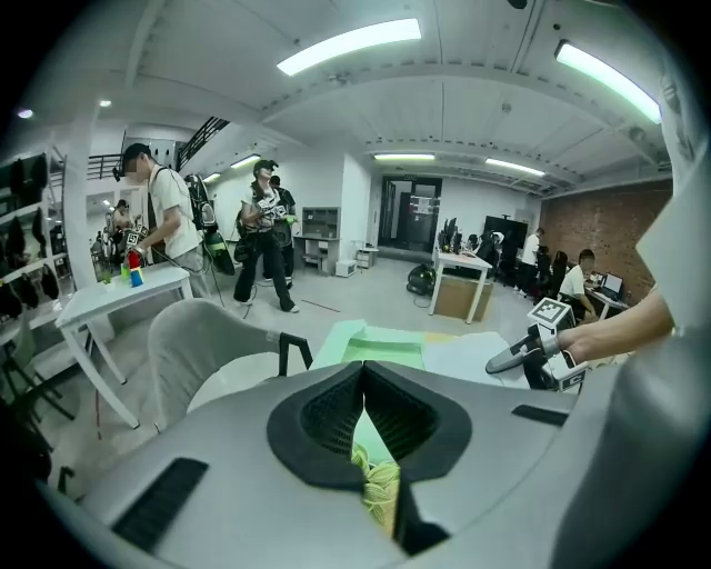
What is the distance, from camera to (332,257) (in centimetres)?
309.6

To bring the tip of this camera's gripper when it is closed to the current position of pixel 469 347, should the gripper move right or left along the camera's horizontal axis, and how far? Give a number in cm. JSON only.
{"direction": "right", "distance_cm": 25.7}

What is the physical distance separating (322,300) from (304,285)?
601 millimetres

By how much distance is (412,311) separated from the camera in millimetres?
2099

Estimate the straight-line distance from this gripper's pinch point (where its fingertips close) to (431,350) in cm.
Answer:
33.7

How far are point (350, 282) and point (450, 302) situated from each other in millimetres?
1622

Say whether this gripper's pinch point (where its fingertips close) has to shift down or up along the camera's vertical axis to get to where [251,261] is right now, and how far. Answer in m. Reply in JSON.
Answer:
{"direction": "up", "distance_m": 0.263}

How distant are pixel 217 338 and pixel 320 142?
12.288ft

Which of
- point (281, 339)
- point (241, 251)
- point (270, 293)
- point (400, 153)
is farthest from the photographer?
point (400, 153)

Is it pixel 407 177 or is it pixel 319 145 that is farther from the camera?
pixel 407 177

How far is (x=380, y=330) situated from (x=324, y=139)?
3.755 meters

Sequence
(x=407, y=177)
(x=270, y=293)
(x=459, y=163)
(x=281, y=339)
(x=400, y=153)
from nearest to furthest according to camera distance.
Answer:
(x=281, y=339)
(x=270, y=293)
(x=400, y=153)
(x=459, y=163)
(x=407, y=177)

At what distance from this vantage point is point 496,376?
0.770ft

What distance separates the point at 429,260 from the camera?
472.0 centimetres

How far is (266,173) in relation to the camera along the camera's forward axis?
4.412 feet

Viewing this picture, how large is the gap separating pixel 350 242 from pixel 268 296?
6.711ft

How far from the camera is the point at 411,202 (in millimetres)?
4674

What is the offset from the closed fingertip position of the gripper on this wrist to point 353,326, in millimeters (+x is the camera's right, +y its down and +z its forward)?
(-18, 67, 333)

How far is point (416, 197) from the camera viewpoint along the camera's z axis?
14.995 ft

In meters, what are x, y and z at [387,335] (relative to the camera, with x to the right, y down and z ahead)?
(0.080, 0.145, 0.439)

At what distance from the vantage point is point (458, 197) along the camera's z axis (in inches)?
157.11

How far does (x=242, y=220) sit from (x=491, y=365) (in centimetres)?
192.8

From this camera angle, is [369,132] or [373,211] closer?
[369,132]

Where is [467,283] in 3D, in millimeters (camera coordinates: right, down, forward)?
(1297, 29, 1786)

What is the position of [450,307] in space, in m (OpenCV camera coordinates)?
(1.159, 0.322, 1.930)

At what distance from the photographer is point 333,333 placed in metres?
0.427

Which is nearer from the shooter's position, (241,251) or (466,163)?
(241,251)
